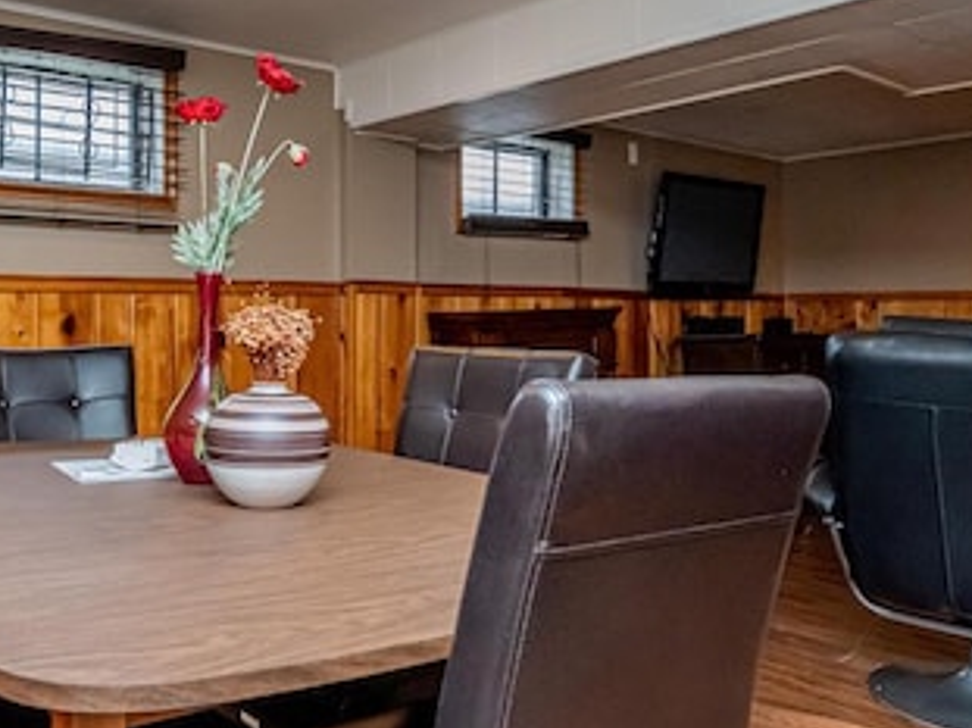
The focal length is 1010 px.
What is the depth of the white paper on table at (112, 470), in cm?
204.1
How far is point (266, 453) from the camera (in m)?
1.656
